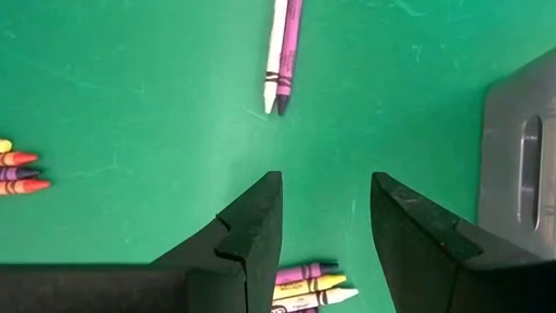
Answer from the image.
What is the depth gap between the gripper fingertips and the purple crayon, along the approach direction only, in inches? Format: JSON
=> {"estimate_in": 5.5}
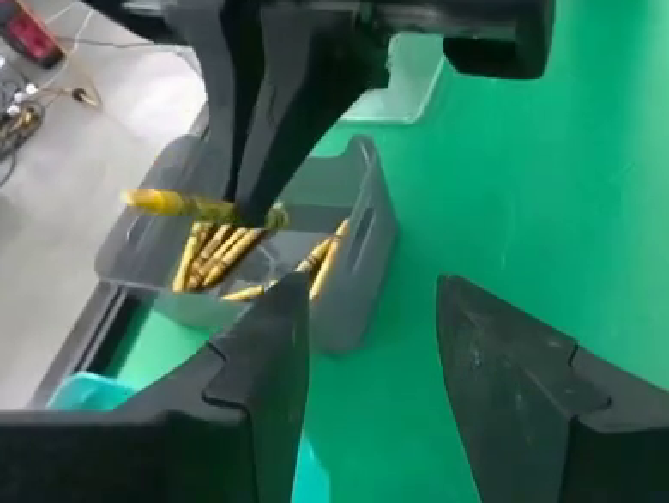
What is the depth gap between the gripper fingertips and the grey bin at (345, 258), along the approach direction only, in inches? Format: JSON
=> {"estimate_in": 8.1}
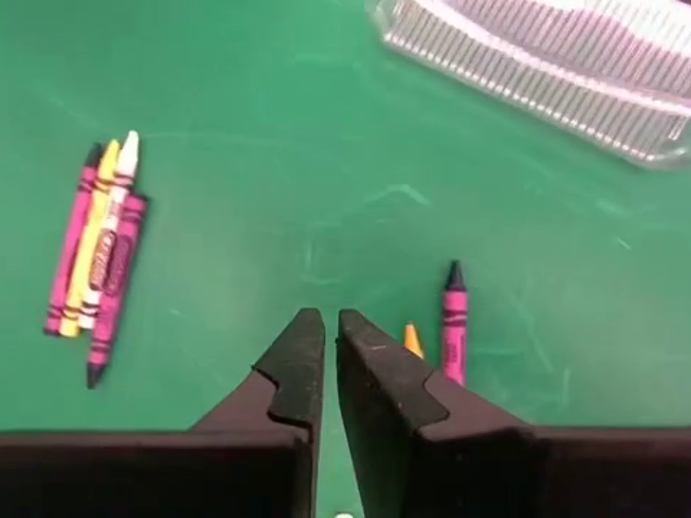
What is the depth gap between the gripper fingertips and the purple crayon at (454, 320), along the approach direction only, in inches? Format: JSON
=> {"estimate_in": 2.5}
